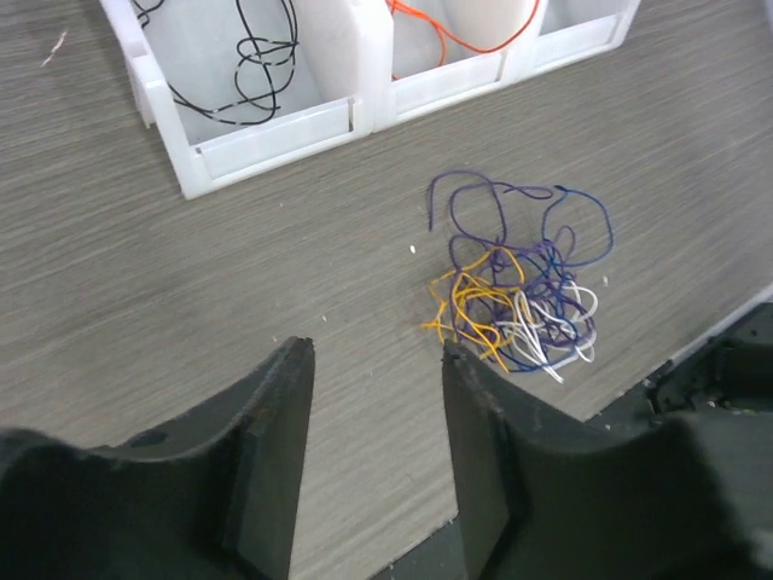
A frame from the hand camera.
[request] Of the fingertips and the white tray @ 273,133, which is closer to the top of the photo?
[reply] the white tray @ 273,133
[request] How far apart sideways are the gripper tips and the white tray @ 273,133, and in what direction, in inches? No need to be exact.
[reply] 2 in to the left
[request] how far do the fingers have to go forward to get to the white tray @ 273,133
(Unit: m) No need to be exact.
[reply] 0.15 m
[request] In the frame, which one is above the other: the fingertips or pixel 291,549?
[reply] the fingertips
